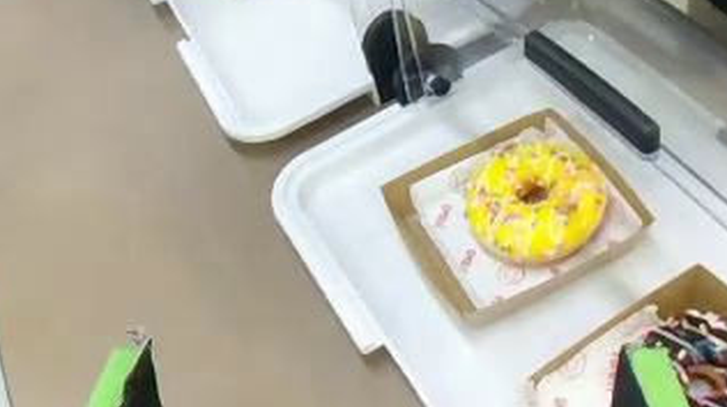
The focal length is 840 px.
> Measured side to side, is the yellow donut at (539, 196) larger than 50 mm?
Yes
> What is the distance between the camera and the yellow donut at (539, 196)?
About 55.3 cm
